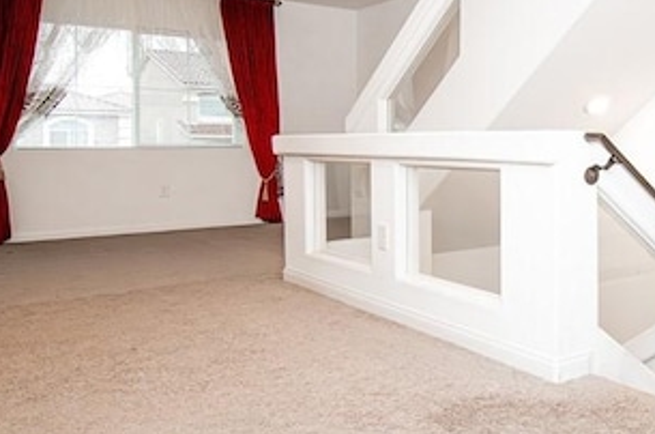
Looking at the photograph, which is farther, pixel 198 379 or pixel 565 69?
pixel 565 69

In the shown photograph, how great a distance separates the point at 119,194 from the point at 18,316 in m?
3.52

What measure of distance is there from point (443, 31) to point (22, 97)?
4.05 meters

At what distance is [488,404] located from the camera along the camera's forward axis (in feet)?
8.10

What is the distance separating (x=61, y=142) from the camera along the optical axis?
731 cm

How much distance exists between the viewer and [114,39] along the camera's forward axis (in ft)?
24.2

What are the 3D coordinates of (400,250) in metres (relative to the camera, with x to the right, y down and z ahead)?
(0.38, 0.16, 3.58)

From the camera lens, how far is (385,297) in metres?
3.69

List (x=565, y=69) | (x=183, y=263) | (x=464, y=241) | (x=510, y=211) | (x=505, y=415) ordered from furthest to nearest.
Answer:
(x=183, y=263)
(x=565, y=69)
(x=464, y=241)
(x=510, y=211)
(x=505, y=415)

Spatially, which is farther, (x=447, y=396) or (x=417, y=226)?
(x=417, y=226)

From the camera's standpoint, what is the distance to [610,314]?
9.99ft

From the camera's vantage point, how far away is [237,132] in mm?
8103

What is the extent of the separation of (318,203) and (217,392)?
1.88m

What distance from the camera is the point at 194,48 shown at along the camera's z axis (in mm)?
7737

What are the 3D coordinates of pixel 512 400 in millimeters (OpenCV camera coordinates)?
(655, 648, 2485)

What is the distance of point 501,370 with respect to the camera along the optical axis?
9.16 ft

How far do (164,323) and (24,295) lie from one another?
1306 mm

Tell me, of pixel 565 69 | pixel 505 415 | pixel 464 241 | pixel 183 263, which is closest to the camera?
pixel 505 415

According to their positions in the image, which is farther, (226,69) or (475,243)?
(226,69)

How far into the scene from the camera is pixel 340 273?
13.6 ft

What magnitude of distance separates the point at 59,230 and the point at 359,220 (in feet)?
14.0

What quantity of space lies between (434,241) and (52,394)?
67.6 inches

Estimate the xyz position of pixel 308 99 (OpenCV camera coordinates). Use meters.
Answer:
(-0.20, -1.38, 8.45)
